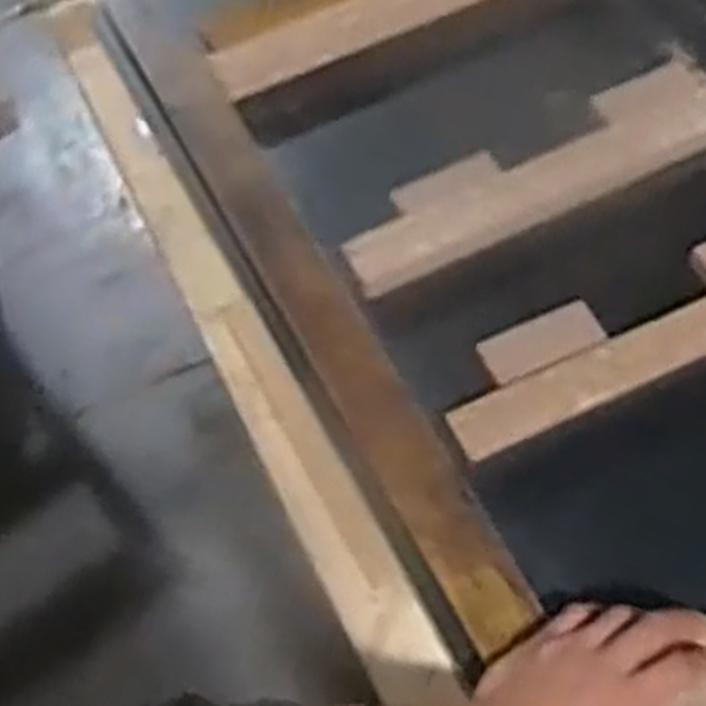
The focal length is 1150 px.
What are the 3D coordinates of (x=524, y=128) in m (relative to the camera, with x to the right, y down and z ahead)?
(0.129, -0.167, 0.868)

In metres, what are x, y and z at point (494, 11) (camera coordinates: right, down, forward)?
(0.113, -0.270, 0.933)

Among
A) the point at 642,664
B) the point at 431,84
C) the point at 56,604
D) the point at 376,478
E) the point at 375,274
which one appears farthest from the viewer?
the point at 56,604

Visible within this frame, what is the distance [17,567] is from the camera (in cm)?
166.3

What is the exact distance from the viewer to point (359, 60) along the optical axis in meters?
0.916

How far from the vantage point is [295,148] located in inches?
34.36

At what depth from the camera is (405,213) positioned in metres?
0.831

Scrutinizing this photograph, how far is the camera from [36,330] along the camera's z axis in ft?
6.135

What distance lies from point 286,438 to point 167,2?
0.405 metres

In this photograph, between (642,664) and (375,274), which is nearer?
(642,664)

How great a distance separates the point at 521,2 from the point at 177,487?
39.60 inches

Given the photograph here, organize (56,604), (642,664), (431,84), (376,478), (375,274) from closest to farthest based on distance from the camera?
(642,664) → (376,478) → (375,274) → (431,84) → (56,604)

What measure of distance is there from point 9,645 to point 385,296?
3.468ft

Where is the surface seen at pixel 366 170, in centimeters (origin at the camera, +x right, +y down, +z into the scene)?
(1.1, -13.2, 85.5)

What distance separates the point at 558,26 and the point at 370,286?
29.1 cm

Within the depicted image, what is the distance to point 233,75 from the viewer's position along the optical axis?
90.7 cm

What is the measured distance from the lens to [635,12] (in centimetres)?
92.6

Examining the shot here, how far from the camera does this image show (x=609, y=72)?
2.936 feet

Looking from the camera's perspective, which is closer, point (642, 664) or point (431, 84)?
point (642, 664)

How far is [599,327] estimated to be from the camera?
2.514 feet

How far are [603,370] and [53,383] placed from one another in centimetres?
124.7

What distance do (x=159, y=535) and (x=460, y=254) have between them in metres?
1.022
